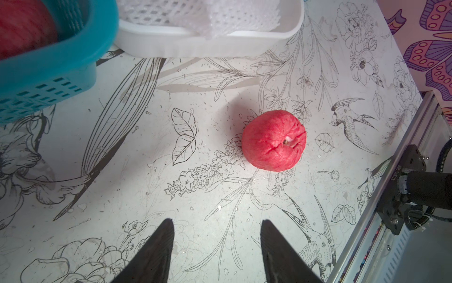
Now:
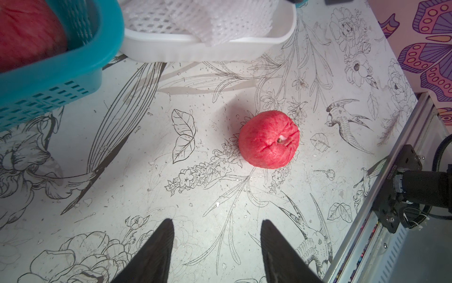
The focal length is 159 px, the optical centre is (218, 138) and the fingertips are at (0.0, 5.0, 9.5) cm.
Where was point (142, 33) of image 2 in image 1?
[138, 25]
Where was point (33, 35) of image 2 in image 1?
[17, 26]
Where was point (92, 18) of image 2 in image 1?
[83, 8]
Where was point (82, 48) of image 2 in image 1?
[71, 40]
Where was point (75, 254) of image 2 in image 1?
[69, 263]
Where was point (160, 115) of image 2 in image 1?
[159, 114]
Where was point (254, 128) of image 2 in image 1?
[259, 129]
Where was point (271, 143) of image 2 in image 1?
[277, 145]
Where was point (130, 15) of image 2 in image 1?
[125, 8]
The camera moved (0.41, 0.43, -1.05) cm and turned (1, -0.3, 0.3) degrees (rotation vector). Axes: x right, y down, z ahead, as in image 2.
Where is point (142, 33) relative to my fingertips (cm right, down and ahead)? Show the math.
In image 1: (138, 25)
Lens distortion: small
Without the rotation = (138, 25) rotated by (-1, 0.3, -0.3) degrees = (139, 30)
Parallax in x = 139 - 142 = -3 px, too small to triangulate
Depth by eye ≈ 14.1 cm
Right of the camera ≈ -6.8 cm
Down from the camera ≈ -8.8 cm
From the fingertips = (right, down, depth) - fingertips = (-6.8, -8.8, 14.1) - (0.0, 5.0, 9.5) = (-6.8, -13.8, 4.6) cm
Between the fingers? no
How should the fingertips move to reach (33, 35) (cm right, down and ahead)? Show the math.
In image 1: (17, 26)
Lens distortion: small
Without the rotation = (17, 26) rotated by (-1, 0.3, -0.3) degrees = (21, 32)
Parallax in x = 21 - 33 = -12 px
Pixels from centre = 21 - 218 = -197 px
Depth = (focal length · move right - pixels from centre · move ahead) / parallax = (159 · 0.41 - (-197) · (-1.05)) / (-12) = (65.19 - 206.85) / (-12) = -141.66 / (-12) = 11.8 cm
Right of the camera ≈ -13.9 cm
Down from the camera ≈ -7.3 cm
From the fingertips = (right, down, depth) - fingertips = (-13.9, -7.3, 11.8) - (0.0, 5.0, 9.5) = (-13.9, -12.3, 2.3) cm
Between the fingers? no
